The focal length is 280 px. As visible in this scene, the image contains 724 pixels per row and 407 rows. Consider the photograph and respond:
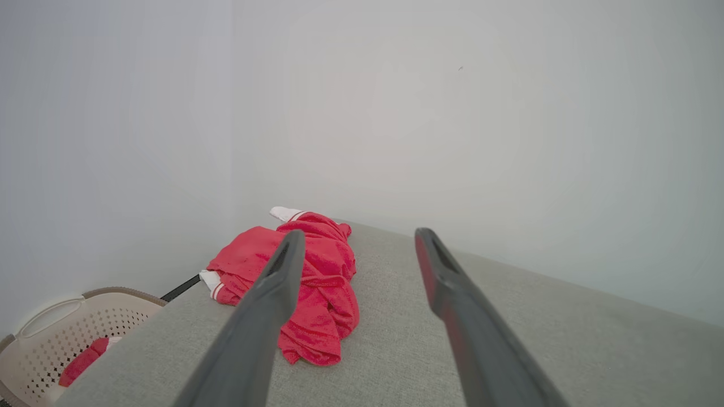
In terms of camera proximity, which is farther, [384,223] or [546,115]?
[384,223]

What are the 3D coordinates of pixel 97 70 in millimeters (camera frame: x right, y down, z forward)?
(-490, -231, 487)

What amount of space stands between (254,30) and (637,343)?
35.86 inches

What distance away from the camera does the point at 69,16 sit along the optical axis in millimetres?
429

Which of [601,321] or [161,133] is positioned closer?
[601,321]

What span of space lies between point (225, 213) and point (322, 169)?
38.3 cm

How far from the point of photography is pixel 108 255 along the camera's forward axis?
58.1 centimetres

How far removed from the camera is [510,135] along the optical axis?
566 millimetres

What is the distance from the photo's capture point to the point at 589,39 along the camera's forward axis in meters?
0.48

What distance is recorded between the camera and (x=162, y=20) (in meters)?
0.56

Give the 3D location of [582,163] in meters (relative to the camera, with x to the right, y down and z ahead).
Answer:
(0.447, -0.063, 0.547)

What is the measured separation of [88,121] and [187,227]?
0.35 metres

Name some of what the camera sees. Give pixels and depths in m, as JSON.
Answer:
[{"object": "garment", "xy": [317, 277], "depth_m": 0.290}, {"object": "basket", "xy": [68, 334], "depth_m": 0.519}]

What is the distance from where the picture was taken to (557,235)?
0.60m

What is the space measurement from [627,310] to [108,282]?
97.3 cm

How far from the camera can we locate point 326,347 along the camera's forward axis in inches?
10.22

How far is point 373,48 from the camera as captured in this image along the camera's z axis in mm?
593

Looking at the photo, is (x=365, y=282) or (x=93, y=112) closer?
(x=365, y=282)
